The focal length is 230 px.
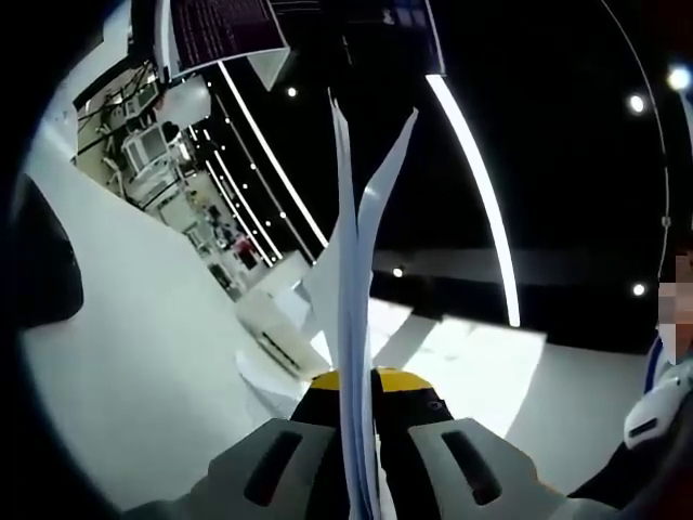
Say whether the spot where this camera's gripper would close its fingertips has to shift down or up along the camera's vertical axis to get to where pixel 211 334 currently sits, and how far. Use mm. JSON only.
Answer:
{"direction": "down", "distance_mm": 72}

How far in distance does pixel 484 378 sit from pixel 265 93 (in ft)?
17.212

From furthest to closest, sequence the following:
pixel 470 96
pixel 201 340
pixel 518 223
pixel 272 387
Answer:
pixel 518 223, pixel 470 96, pixel 272 387, pixel 201 340

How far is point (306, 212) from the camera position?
421.2 centimetres

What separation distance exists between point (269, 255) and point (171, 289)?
20.762ft

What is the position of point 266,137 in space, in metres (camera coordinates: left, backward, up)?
(1.854, -3.564, 2.323)

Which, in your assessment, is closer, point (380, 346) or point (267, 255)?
point (380, 346)

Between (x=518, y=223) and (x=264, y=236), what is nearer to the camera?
(x=518, y=223)

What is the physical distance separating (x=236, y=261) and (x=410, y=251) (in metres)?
4.637

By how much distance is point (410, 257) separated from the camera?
11.074 ft

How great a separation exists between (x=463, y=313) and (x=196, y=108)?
309.87 inches

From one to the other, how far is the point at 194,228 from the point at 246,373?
5.497 m

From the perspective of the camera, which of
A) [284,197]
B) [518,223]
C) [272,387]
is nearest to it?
[272,387]

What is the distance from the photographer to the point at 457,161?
6.424ft

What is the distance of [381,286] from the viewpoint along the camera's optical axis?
181.09 inches

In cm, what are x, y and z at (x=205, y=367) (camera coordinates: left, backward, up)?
(17.8, -18.8, -11.9)

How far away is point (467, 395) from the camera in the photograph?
7.067ft

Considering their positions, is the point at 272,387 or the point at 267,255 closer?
the point at 272,387

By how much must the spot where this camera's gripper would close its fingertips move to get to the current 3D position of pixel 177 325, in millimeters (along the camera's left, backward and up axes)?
(219, -68, -26)

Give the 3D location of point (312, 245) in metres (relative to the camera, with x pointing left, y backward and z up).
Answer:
(1.292, -5.463, 0.373)

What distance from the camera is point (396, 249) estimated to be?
3478 mm

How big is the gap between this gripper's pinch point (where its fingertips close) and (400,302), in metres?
4.521

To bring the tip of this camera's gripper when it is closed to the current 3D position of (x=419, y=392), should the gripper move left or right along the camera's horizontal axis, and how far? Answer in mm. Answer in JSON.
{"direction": "right", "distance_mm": 23}

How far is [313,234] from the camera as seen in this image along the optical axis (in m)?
5.116

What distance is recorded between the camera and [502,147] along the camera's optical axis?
155.4 cm

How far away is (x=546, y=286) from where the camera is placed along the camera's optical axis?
198.2 cm

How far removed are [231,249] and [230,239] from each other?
287 millimetres
